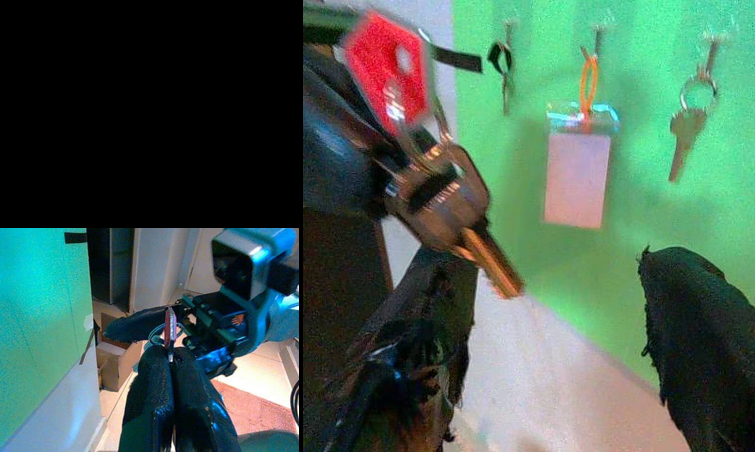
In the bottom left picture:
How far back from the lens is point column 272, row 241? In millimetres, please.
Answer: Around 105 millimetres.
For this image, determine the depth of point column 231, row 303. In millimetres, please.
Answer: Around 140 millimetres.
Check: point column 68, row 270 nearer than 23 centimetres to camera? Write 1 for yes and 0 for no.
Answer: 0
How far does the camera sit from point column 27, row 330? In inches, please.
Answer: Around 10.7 inches.
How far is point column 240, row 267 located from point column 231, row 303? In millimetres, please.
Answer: Around 29 millimetres.
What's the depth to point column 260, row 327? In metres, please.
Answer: Around 0.141 metres.
